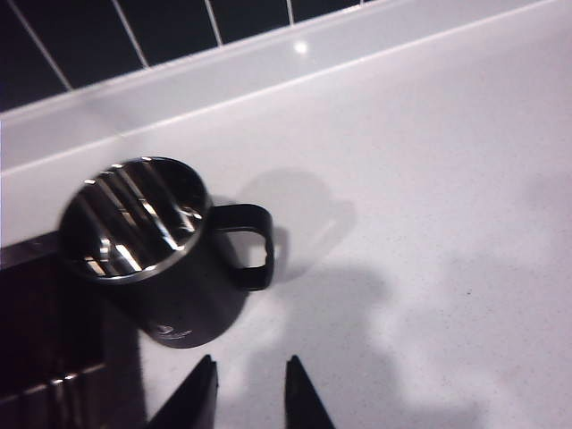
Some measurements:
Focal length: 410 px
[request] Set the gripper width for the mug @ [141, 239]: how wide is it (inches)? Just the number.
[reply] 3.3
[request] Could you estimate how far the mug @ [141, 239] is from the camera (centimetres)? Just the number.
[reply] 26.7
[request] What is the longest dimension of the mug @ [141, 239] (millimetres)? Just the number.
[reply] 132
